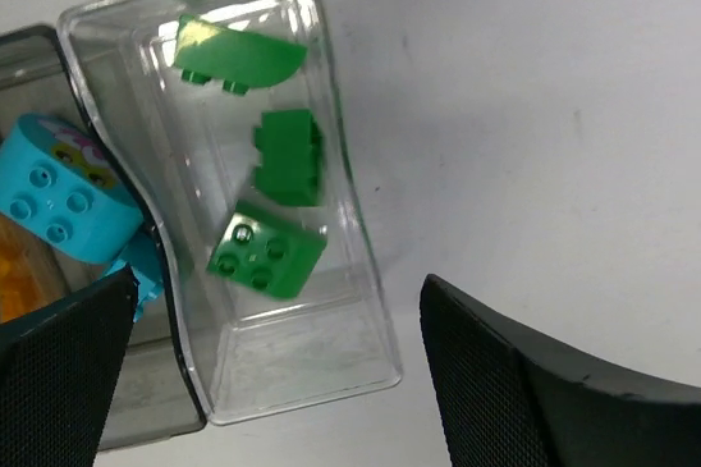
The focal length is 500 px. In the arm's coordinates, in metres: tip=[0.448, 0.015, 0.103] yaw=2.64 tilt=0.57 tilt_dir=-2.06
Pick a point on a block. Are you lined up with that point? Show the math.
Block: at (291, 158)
Going straight down, the gripper lands at: (285, 210)
Offset right in the image ≈ 0.003 m
Offset up in the image ≈ 0.026 m
Image right, in the arm's axes = (cos(yaw), sin(yaw)) = (cos(2.64), sin(2.64)) = (-0.877, 0.481)
Image up, in the arm's axes = (-sin(yaw), cos(yaw)) = (-0.481, -0.877)
Move = offset right · image right + offset up · image up = 0.003 · (-0.877, 0.481) + 0.026 · (-0.481, -0.877) = (-0.015, -0.021) m
New position = tip + move = (0.448, 0.015) + (-0.015, -0.021) = (0.433, -0.006) m
Length of the move = √((-0.015)² + (-0.021)²) = 0.026 m
Lined up (within 0.02 m)? 0.026 ≥ 0.02, so no
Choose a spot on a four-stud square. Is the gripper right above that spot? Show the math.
Four-stud square: at (265, 251)
Going straight down, the gripper lands at: (285, 210)
Offset right in the image ≈ -0.009 m
Offset up in the image ≈ -0.017 m
Image right, in the arm's axes = (cos(yaw), sin(yaw)) = (cos(2.64), sin(2.64)) = (-0.877, 0.481)
Image up, in the arm's axes = (-sin(yaw), cos(yaw)) = (-0.481, -0.877)
Move = offset right · image right + offset up · image up = -0.009 · (-0.877, 0.481) + (-0.017) · (-0.481, -0.877) = (0.016, 0.011) m
New position = tip + move = (0.448, 0.015) + (0.016, 0.011) = (0.464, 0.026) m
Length of the move = √(0.016² + 0.011²) = 0.019 m
Lined up (within 0.02 m)? 0.019 < 0.02, so yes
